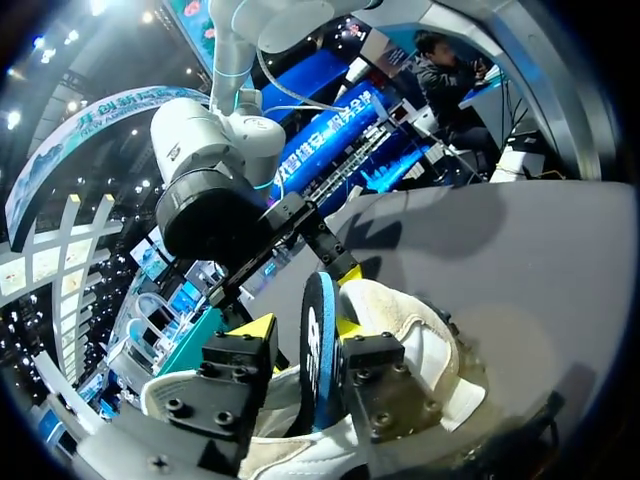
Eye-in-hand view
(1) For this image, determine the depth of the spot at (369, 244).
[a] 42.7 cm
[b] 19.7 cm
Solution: a
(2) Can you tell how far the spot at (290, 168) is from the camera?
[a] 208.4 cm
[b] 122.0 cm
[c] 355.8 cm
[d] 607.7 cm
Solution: a
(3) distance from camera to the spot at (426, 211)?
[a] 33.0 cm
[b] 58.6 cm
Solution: a
